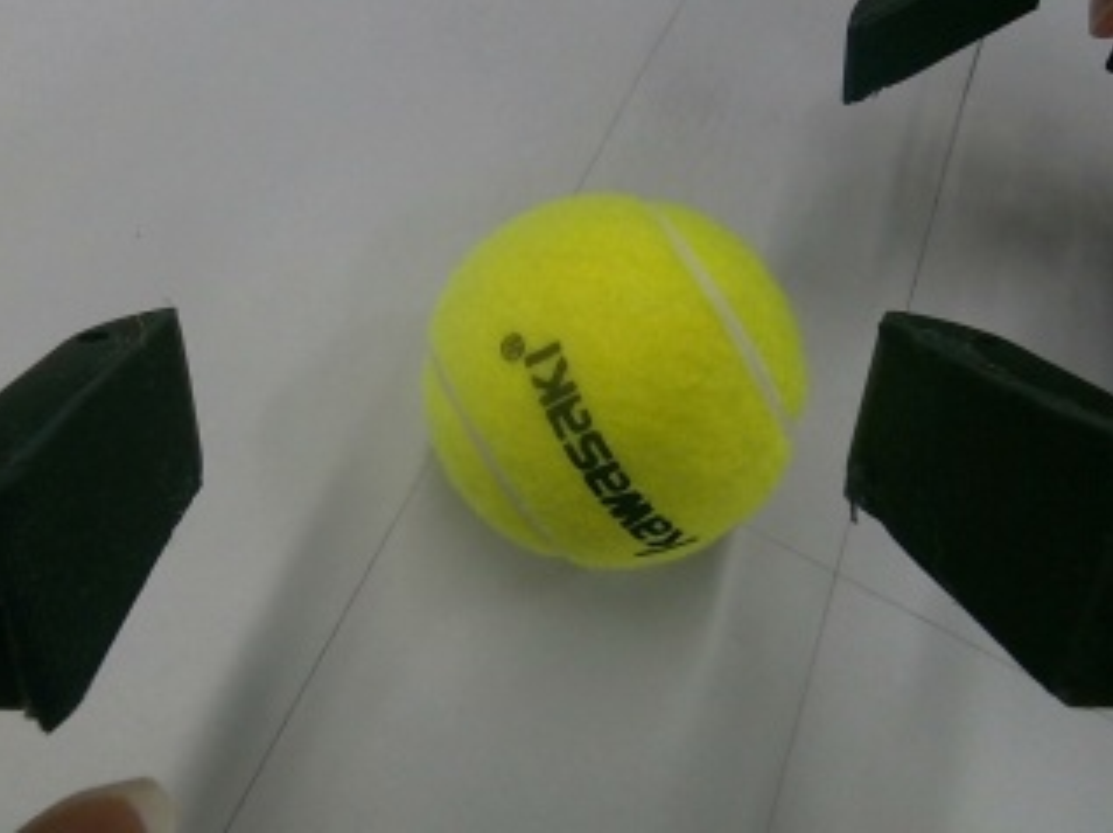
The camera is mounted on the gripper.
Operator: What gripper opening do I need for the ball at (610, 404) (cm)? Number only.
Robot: 5.9
